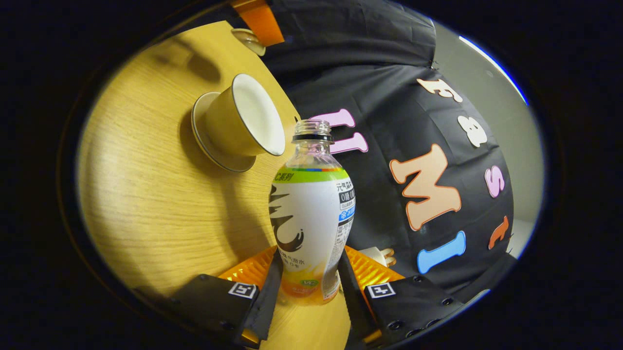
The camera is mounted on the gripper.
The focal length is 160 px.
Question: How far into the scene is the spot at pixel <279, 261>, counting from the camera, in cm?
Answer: Approximately 10.3 cm

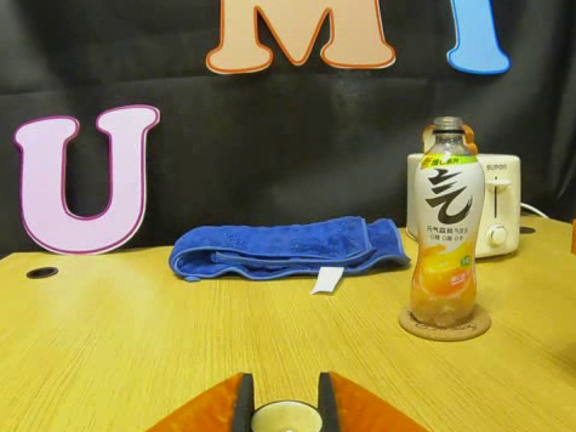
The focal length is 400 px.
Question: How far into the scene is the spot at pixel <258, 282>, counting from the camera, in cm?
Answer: Approximately 49.0 cm

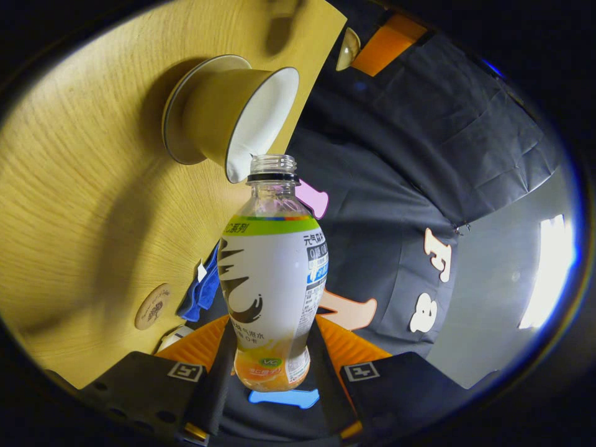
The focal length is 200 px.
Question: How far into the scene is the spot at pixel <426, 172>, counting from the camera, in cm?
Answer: Approximately 82.4 cm

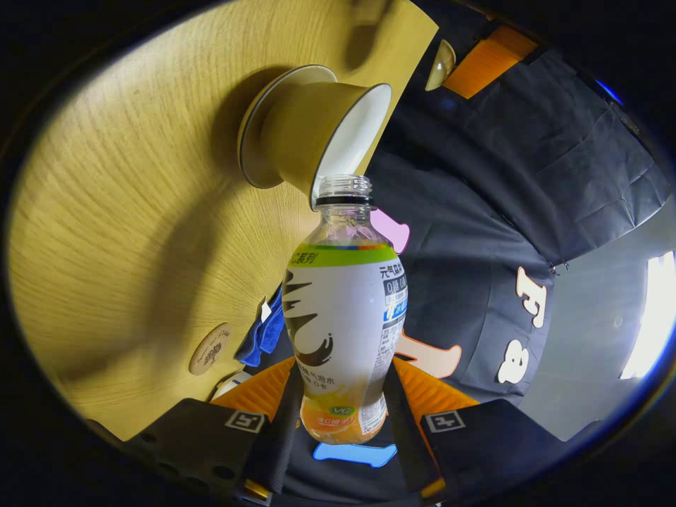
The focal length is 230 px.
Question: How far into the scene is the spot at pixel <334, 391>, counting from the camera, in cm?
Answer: Approximately 8.9 cm

